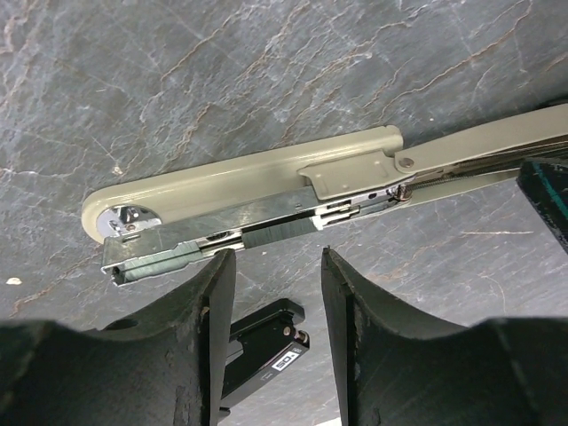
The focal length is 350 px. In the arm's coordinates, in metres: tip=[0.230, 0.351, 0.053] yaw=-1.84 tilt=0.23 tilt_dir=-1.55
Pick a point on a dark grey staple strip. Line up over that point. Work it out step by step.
Dark grey staple strip: pixel (277, 232)
Spot straight below the gripper: (274, 246)
Offset right in the image ≈ 0.001 m
Offset up in the image ≈ 0.007 m
Image right, in the arm's axes = (cos(yaw), sin(yaw)) = (cos(-1.84), sin(-1.84)) = (-0.266, -0.964)
Image up, in the arm's axes = (-sin(yaw), cos(yaw)) = (0.964, -0.266)
Move = offset right × image right + offset up × image up = 0.001 × (-0.266, -0.964) + 0.007 × (0.964, -0.266) = (0.006, -0.003) m
Goal = tip + move = (0.230, 0.351) + (0.006, -0.003) = (0.236, 0.348) m
Length of the move = √(0.006² + (-0.003)²) = 0.007 m
Lined up to begin with (within 0.02 m)? 0.007 < 0.02, so yes
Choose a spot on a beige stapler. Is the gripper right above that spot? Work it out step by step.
Beige stapler: pixel (158, 224)
Spot straight below the gripper: (274, 246)
Offset right in the image ≈ -0.049 m
Offset up in the image ≈ 0.004 m
Image right, in the arm's axes = (cos(yaw), sin(yaw)) = (cos(-1.84), sin(-1.84)) = (-0.266, -0.964)
Image up, in the arm's axes = (-sin(yaw), cos(yaw)) = (0.964, -0.266)
Move = offset right × image right + offset up × image up = -0.049 × (-0.266, -0.964) + 0.004 × (0.964, -0.266) = (0.017, 0.046) m
Goal = tip + move = (0.230, 0.351) + (0.017, 0.046) = (0.247, 0.397) m
Length of the move = √(0.017² + 0.046²) = 0.049 m
Lined up (within 0.02 m)? 0.049 ≥ 0.02, so no
